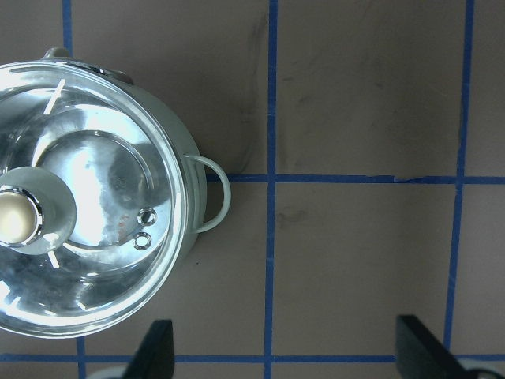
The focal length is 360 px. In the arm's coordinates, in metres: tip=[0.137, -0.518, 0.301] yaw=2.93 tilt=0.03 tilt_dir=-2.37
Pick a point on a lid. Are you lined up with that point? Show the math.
Lid: at (71, 125)
Going straight down, the gripper lands at: (260, 219)
Error right in the image ≈ -0.201 m
Error up in the image ≈ 0.114 m
Image right, in the arm's axes = (cos(yaw), sin(yaw)) = (cos(2.93), sin(2.93)) = (-0.978, 0.210)
Image up, in the arm's axes = (-sin(yaw), cos(yaw)) = (-0.210, -0.978)
Move = error right × image right + error up × image up = -0.201 × (-0.978, 0.210) + 0.114 × (-0.210, -0.978) = (0.173, -0.154) m
Goal = tip + move = (0.137, -0.518) + (0.173, -0.154) = (0.310, -0.672) m
Distance to move = √(0.173² + (-0.154)²) = 0.232 m
Lined up (within 0.02 m)? 0.232 ≥ 0.02, so no
